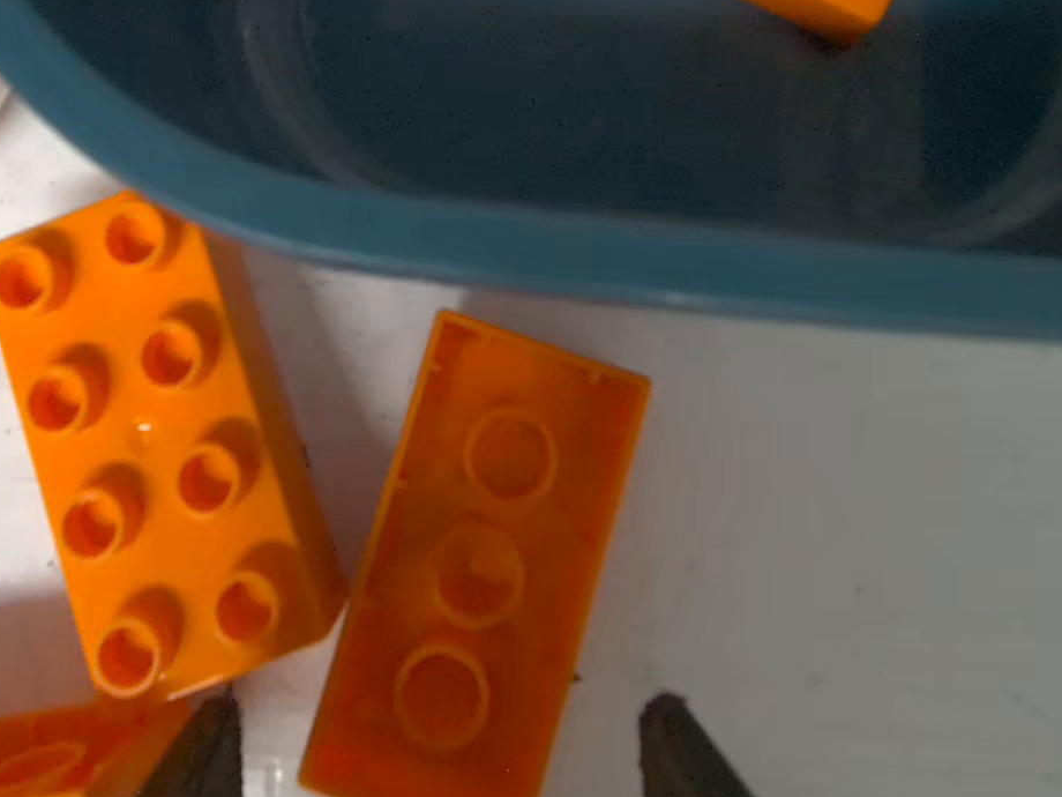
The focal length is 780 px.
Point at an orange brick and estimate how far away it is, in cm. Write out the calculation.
Location: (517, 442)
Endpoints: (366, 554), (585, 621)
Apparent size = sqrt((585 - 366)**2 + (621 - 554)**2) = 229 px
Physical size ~ 3.1 cm
Distance from the camera = focal length * physical size / apparent size = 780 * 3.1 / 229 = 10.6 cm
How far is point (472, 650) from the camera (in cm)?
10.5
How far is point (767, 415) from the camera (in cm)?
12.0
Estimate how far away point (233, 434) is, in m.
0.10
